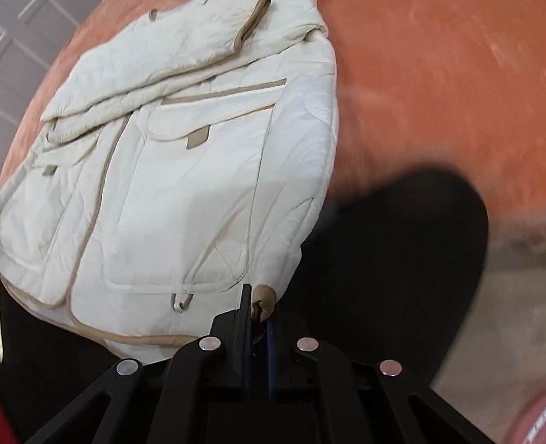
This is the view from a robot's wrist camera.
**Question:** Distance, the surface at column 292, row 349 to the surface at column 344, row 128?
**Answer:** 208 millimeters

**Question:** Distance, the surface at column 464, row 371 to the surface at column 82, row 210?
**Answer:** 401 millimeters

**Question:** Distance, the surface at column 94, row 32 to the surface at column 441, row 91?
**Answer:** 923 millimeters

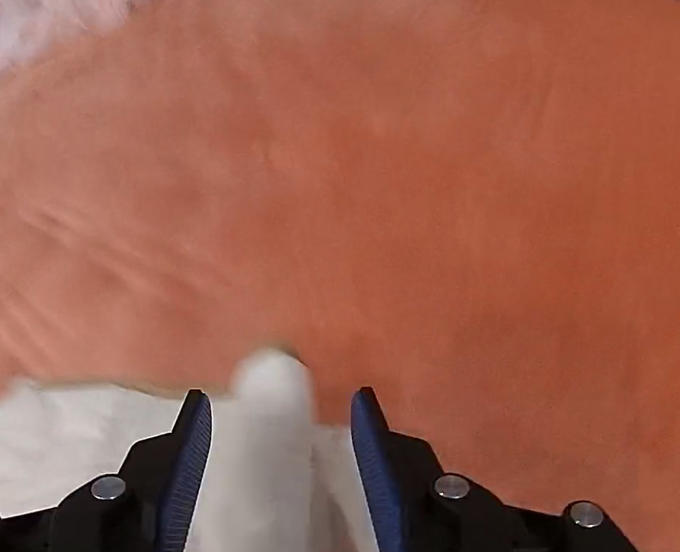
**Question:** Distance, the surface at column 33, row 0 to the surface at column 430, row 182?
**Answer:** 1315 millimeters

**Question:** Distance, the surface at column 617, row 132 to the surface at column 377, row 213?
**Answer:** 210 millimeters

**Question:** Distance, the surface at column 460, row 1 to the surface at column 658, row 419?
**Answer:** 590 millimeters

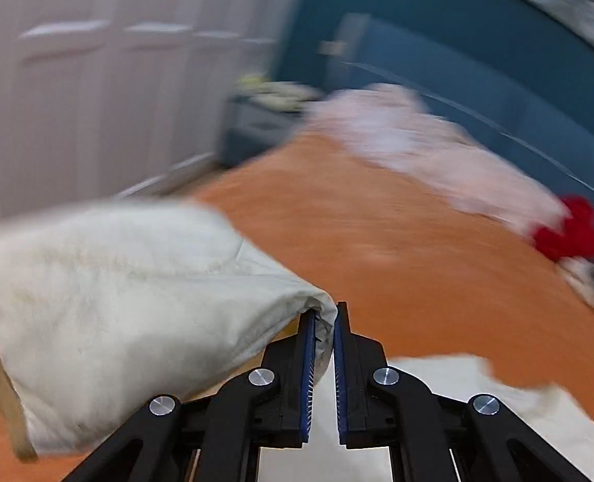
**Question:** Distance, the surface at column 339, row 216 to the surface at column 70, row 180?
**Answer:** 903 millimeters

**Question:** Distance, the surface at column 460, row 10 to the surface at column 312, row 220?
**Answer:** 1571 millimeters

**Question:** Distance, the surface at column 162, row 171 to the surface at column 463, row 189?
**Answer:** 1302 millimeters

